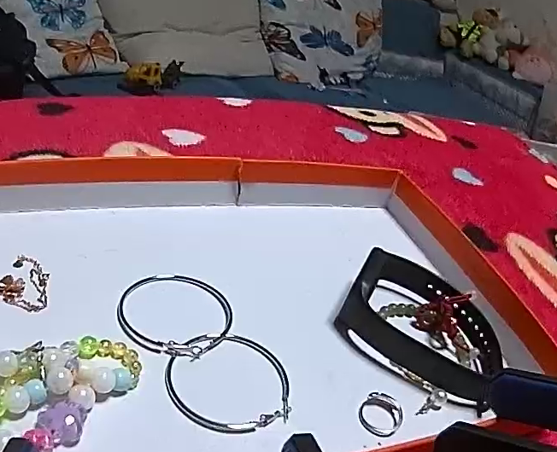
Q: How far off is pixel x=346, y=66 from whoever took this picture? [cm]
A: 200.3 cm
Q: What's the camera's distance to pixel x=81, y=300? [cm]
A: 21.8 cm
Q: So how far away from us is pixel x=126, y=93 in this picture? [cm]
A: 141.1 cm
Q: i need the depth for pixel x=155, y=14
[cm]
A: 163.8 cm
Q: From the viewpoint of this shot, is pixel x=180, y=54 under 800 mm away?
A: no
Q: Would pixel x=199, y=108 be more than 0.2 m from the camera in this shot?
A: yes
